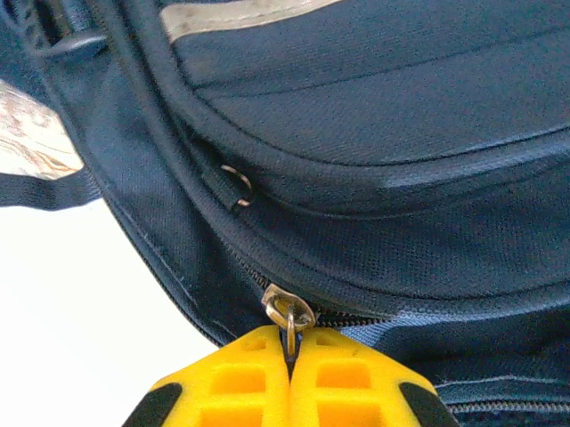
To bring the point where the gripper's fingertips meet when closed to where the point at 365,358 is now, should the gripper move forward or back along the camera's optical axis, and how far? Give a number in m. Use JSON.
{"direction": "back", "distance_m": 0.021}

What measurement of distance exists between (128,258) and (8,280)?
0.240 feet

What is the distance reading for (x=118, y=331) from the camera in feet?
0.647

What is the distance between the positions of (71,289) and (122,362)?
5.1 cm

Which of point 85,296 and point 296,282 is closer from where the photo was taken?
point 296,282

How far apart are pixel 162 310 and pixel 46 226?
0.085 meters

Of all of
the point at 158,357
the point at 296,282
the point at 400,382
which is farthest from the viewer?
the point at 158,357

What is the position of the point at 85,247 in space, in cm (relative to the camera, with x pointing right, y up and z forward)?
(-11.6, -2.0, 20.0)

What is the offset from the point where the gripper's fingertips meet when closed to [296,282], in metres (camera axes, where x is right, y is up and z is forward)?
(0.002, 0.015, 0.008)

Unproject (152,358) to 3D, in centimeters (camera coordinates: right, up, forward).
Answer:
(-7.6, -8.2, 19.6)

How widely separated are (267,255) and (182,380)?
0.046 m

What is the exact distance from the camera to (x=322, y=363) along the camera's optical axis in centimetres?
7.2

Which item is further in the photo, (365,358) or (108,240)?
(108,240)

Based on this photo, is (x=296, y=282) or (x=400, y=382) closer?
(x=400, y=382)

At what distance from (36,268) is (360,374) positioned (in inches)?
8.12

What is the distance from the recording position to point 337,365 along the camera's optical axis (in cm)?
7.2

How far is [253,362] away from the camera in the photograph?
7.2cm

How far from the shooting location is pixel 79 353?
197 millimetres

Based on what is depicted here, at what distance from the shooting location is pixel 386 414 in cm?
5.6

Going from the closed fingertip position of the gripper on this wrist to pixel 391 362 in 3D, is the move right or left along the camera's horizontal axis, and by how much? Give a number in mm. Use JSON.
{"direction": "right", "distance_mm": 20}

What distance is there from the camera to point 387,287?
102 millimetres

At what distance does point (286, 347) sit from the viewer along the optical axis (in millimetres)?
79

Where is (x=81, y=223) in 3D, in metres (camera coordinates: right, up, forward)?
(-0.119, -0.006, 0.200)

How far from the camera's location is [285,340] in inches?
3.24

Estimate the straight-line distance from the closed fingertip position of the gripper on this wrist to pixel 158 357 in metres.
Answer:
0.134

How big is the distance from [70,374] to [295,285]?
0.174m

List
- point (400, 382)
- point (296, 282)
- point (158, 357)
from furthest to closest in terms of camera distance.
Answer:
point (158, 357)
point (296, 282)
point (400, 382)
